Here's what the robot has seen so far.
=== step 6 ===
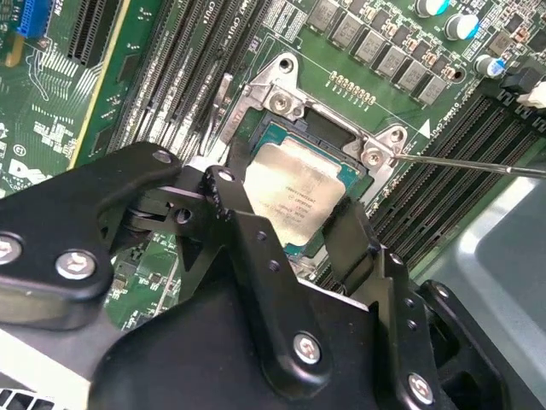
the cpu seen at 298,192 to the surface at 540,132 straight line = 10.3 cm
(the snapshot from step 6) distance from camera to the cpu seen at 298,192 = 15.1 cm
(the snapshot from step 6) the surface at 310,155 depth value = 14.4 cm
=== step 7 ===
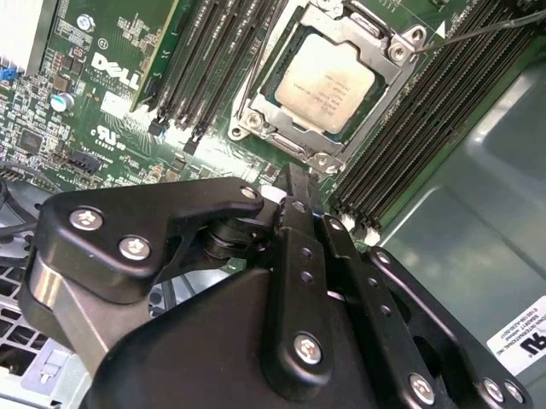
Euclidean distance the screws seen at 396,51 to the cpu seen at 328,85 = 4.0 cm
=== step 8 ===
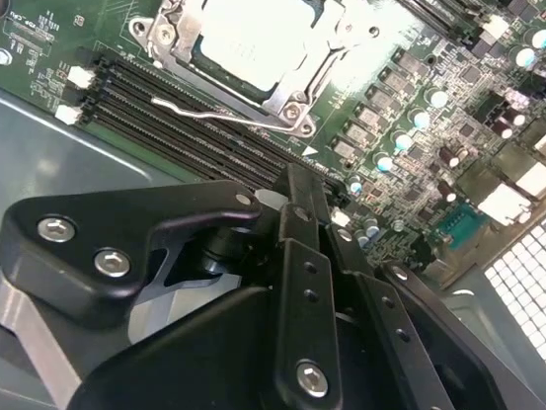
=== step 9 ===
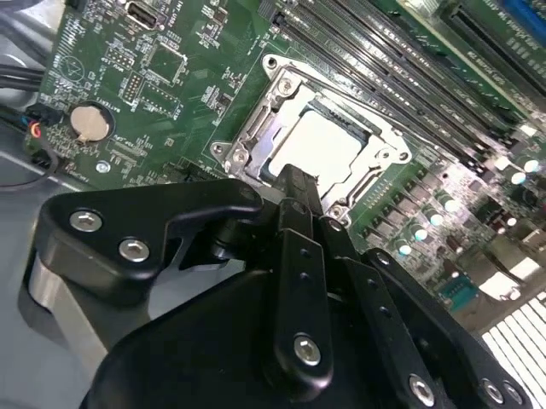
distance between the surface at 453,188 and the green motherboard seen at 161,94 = 18.5 cm
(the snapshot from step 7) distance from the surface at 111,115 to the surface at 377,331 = 18.4 cm
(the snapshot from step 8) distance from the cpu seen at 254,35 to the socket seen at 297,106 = 4.0 cm
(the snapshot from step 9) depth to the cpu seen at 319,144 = 19.0 cm
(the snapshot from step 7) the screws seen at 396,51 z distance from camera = 17.7 cm
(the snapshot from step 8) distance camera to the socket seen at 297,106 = 19.8 cm
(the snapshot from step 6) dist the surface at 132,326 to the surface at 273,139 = 14.3 cm
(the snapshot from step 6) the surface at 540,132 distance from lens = 13.9 cm
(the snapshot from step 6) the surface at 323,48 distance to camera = 13.0 cm
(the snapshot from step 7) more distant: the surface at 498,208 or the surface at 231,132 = the surface at 231,132
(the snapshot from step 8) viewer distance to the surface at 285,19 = 17.5 cm
